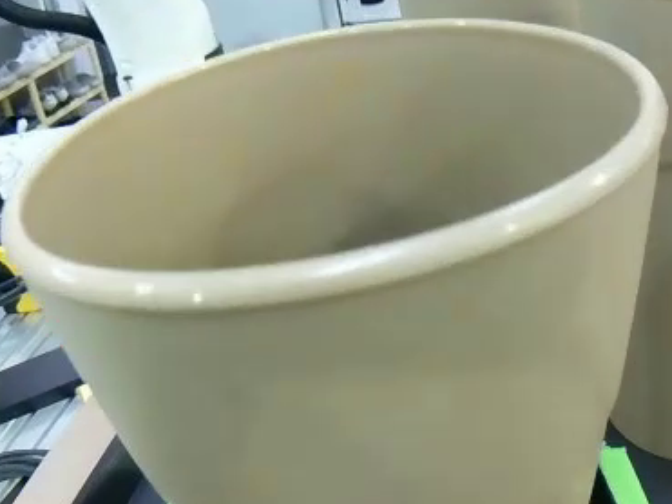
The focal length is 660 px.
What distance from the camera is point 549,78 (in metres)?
0.09

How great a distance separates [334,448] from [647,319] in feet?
0.48

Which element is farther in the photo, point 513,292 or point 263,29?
point 263,29

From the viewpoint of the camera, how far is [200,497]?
0.08 meters

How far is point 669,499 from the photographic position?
0.606 ft

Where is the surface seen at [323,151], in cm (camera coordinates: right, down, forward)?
(-0.2, -1.8, 12.0)

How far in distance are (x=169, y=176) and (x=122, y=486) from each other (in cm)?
17.1

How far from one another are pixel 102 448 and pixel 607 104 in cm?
24.7

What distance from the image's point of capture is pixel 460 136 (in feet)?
0.36

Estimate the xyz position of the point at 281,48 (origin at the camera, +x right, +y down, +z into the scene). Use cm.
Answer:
(-1.0, -3.5, 10.9)

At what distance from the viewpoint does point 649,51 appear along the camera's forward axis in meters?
0.13

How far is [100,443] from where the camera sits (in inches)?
10.42

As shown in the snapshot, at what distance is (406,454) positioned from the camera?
64 millimetres

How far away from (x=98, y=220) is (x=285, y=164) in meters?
0.04

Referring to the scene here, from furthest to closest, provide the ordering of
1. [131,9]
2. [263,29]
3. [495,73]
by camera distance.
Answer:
[263,29]
[131,9]
[495,73]

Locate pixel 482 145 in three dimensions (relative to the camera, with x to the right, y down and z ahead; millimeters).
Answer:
(25, -18, 110)

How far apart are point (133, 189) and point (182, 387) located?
0.05 meters

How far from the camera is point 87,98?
10.100 feet

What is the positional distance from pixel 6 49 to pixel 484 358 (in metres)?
3.36

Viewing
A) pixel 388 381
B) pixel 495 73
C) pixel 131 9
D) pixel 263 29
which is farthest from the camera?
pixel 263 29

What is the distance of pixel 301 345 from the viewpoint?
0.06 meters

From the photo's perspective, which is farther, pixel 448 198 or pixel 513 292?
pixel 448 198

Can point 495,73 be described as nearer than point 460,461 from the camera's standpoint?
No
